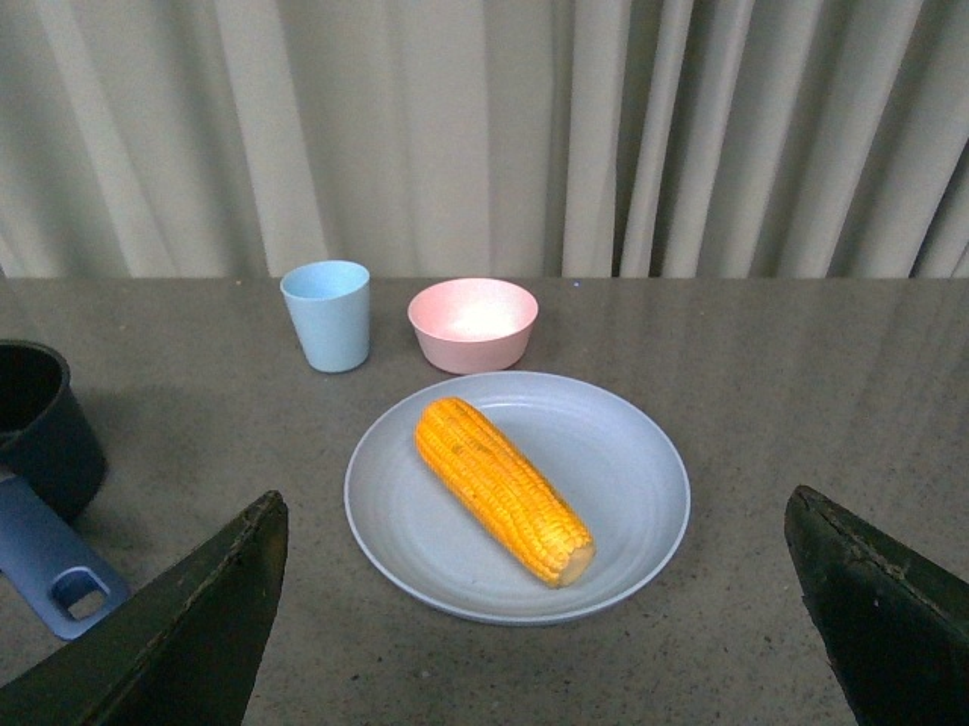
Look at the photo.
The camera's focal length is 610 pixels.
In the left-right direction, how far is the corn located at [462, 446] from the fingers, in cm? Positive means right.
-2.3
